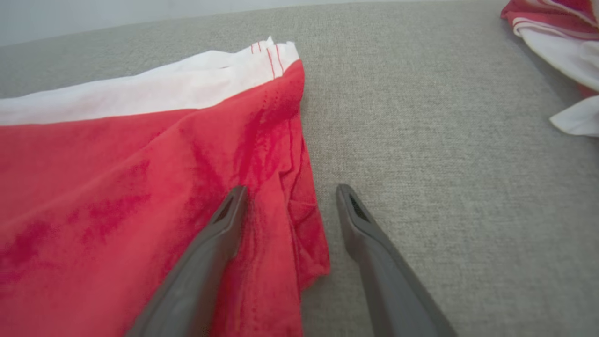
- pixel [317, 48] vs pixel [539, 267] farther: Pixel [317, 48].
- pixel [208, 97] depth from viewpoint: 14 centimeters.
- pixel [117, 85] minus pixel [365, 223] depth: 7 centimeters.
- dist pixel [365, 223] to pixel [317, 48]: 14 centimeters.
